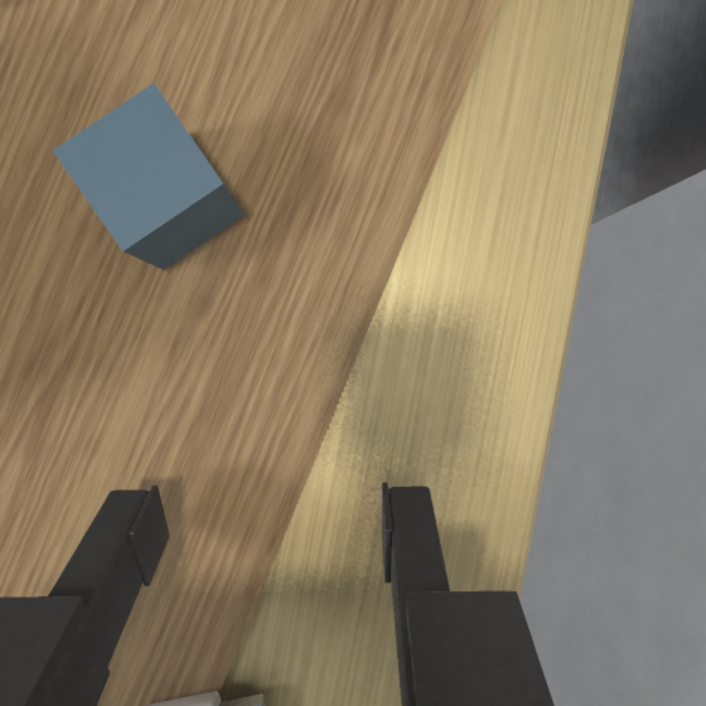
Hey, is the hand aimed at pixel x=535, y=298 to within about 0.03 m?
No
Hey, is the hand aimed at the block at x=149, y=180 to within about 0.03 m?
No
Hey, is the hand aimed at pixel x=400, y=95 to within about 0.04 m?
No
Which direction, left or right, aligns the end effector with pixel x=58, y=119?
Left
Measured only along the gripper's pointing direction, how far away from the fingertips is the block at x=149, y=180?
About 2 cm
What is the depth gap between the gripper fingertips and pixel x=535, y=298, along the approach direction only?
About 4 cm
